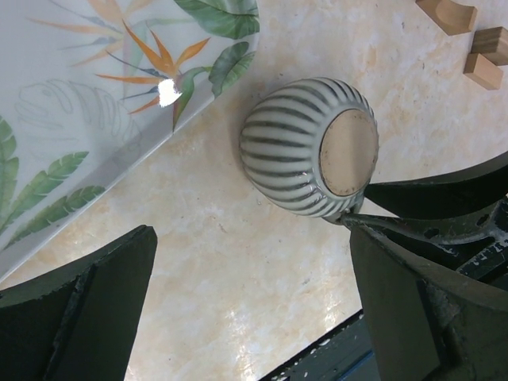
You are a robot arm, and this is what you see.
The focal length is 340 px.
The tray at column 59, row 85 must be brought in line with the gripper. Does it move left or right in the image?
Answer: Right
Which way, left or right, should the tray at column 59, row 85 be dragged across the image to reach the grey striped mug?
Answer: Right
